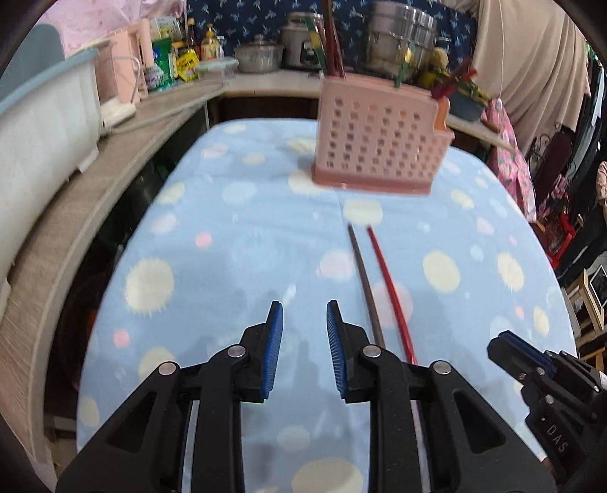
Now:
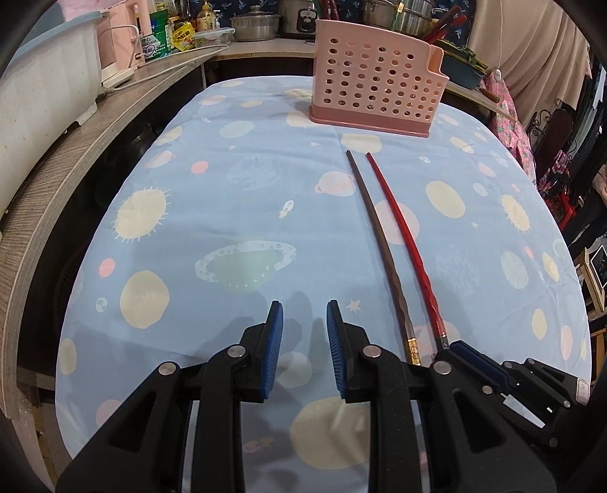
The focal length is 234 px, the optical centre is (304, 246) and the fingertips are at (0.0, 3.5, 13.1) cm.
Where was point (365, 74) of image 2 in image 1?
[369, 137]
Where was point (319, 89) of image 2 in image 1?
[322, 151]
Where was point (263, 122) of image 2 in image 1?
[266, 185]
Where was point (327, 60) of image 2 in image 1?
[330, 122]
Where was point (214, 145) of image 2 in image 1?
[217, 212]
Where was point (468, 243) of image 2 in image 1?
[459, 315]
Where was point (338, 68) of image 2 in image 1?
[342, 130]
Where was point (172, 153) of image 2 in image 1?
[175, 217]
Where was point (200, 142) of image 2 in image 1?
[203, 207]
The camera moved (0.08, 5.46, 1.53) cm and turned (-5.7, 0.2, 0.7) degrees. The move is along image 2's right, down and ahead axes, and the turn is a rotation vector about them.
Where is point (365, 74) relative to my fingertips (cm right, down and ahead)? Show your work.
In image 1: (369, 137)
Lens distortion: too large to triangulate
Estimated depth ≈ 22.1 cm
Right of the camera ≈ 7.4 cm
Down from the camera ≈ -20.8 cm
Offset = (right, down, depth) - fingertips = (7.4, -20.8, 22.1) - (0.0, 3.5, 13.1) = (7.4, -24.3, 9.0) cm
If I closed now, would that point be between the fingertips? no
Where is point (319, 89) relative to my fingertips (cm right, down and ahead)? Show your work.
In image 1: (322, 151)
Lens distortion: too large to triangulate
Estimated depth ≈ 24.8 cm
Right of the camera ≈ 1.9 cm
Down from the camera ≈ -19.9 cm
Offset = (right, down, depth) - fingertips = (1.9, -19.9, 24.8) - (0.0, 3.5, 13.1) = (1.9, -23.4, 11.7) cm
If I closed now, would that point be between the fingertips? no
